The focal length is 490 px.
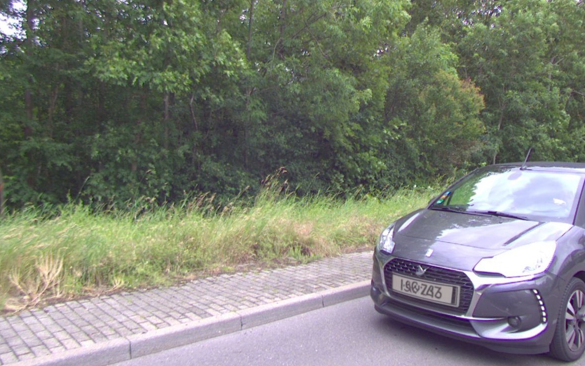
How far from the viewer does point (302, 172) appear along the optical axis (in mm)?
14508

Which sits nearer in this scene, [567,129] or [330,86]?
[330,86]

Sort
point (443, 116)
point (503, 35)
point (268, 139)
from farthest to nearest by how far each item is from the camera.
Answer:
point (503, 35)
point (443, 116)
point (268, 139)

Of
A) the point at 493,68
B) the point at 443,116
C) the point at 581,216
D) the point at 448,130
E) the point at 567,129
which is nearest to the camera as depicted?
the point at 581,216

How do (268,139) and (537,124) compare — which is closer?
(268,139)

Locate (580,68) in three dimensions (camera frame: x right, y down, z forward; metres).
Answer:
(13.30, -5.11, 22.72)

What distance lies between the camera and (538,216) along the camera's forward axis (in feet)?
13.6

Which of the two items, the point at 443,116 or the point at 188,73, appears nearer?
the point at 188,73

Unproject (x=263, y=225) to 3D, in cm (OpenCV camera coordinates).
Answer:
(-37, 52, 637)

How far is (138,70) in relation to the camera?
10.2m

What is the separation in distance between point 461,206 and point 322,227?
3.20m

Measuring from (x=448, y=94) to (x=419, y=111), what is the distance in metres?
1.08

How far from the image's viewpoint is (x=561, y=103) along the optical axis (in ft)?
72.8

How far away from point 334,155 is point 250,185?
2.99 m

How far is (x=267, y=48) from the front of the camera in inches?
569

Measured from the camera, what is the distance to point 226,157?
44.6 ft

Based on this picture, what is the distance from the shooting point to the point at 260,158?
48.0 feet

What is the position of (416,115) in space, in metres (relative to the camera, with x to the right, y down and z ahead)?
(4.14, -2.18, 16.48)

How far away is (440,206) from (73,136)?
11.7 meters

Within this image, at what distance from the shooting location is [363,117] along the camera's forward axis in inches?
609

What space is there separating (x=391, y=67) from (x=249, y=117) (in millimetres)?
6251

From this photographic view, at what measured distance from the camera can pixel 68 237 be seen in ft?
20.4

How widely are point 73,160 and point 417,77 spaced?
34.7 ft
